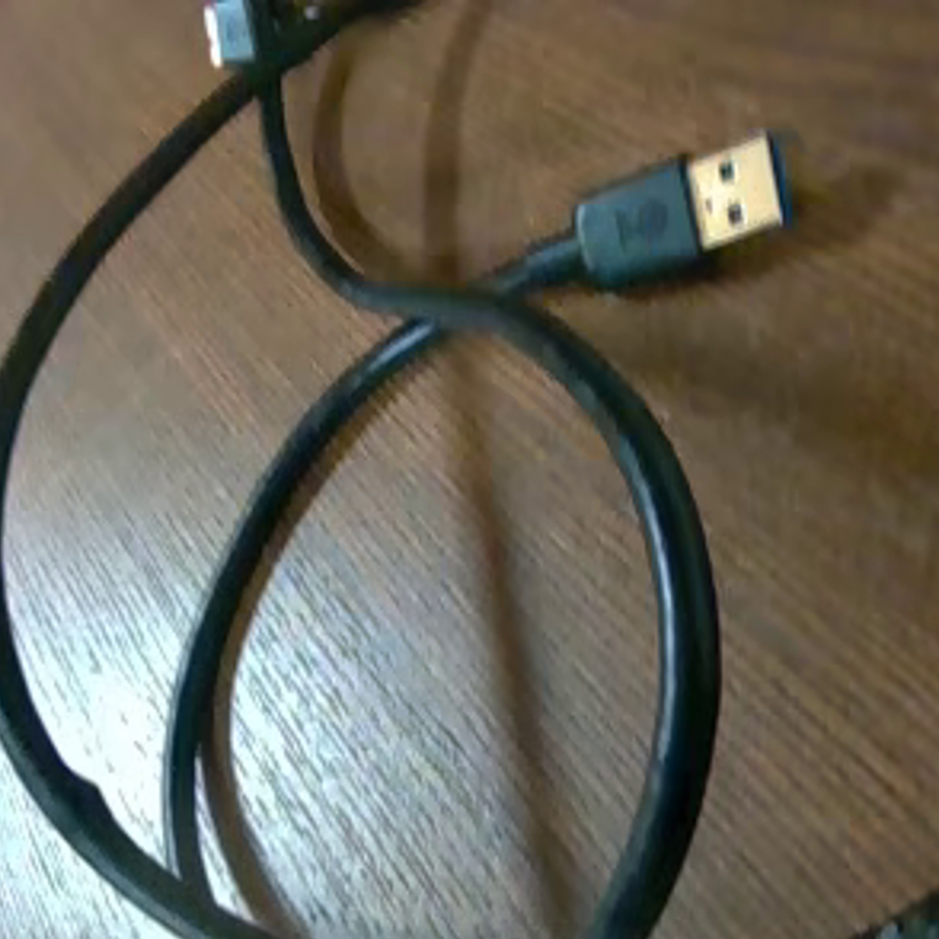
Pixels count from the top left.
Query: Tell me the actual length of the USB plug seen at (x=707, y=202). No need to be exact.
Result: around 3 centimeters
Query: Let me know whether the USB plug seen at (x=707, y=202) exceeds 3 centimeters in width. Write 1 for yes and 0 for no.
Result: 0
